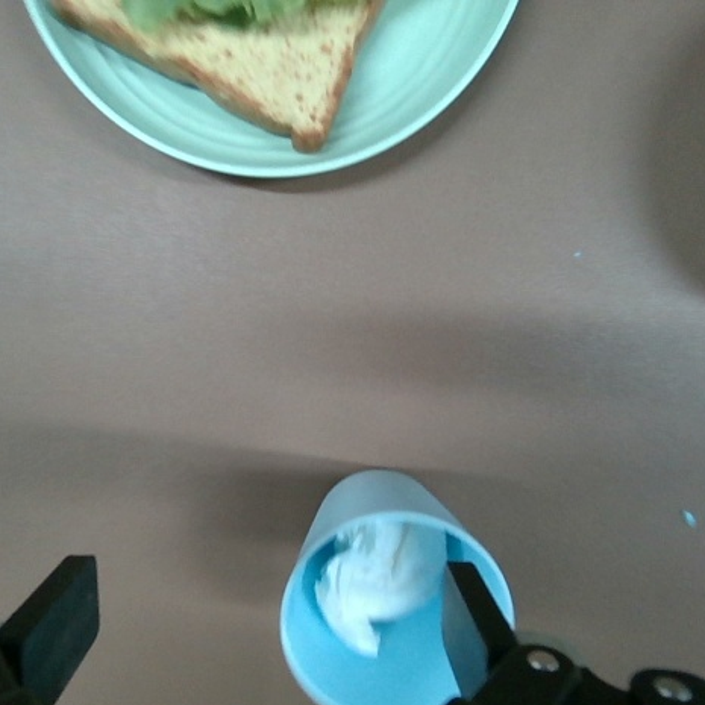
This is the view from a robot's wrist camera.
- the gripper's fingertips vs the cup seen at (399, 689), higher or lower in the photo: higher
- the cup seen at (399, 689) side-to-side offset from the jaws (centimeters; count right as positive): 4
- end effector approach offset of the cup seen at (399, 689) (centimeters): 4
